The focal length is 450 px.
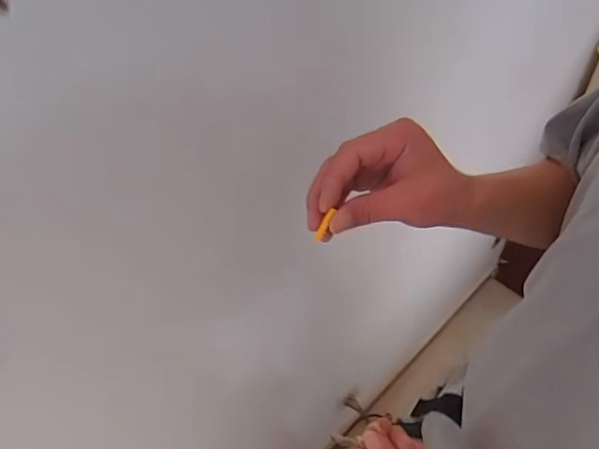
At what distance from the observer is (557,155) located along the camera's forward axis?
43.9 cm

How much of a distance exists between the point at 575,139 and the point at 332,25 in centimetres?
51.0

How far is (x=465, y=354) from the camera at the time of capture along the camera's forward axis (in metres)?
1.499

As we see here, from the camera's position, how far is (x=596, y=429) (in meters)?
0.257

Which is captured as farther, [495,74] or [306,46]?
[495,74]

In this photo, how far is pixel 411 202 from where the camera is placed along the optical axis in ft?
1.123

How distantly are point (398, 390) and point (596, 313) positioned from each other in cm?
133.4

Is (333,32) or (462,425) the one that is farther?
(333,32)

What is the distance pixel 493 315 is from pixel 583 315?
140.9cm

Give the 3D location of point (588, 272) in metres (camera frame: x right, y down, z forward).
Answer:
(0.194, 0.032, 0.292)

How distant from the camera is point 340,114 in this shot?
3.287 feet

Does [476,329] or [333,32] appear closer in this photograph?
[333,32]

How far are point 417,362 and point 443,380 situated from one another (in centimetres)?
10.1

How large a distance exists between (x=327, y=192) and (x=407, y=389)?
53.10 inches

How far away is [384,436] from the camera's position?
0.401 meters

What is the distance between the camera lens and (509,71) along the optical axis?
979 mm

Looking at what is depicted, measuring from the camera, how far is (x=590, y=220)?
312 mm

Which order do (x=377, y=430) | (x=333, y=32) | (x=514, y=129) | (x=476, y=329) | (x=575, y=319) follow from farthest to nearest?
(x=476, y=329)
(x=514, y=129)
(x=333, y=32)
(x=377, y=430)
(x=575, y=319)

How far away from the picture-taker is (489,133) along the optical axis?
1.109 meters

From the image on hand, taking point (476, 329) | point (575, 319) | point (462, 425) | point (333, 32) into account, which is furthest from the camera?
point (476, 329)

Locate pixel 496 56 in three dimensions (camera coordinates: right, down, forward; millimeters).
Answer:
(423, -359, 941)

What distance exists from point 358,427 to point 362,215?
3.988 ft

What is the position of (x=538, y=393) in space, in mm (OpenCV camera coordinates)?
(177, 125, 324)
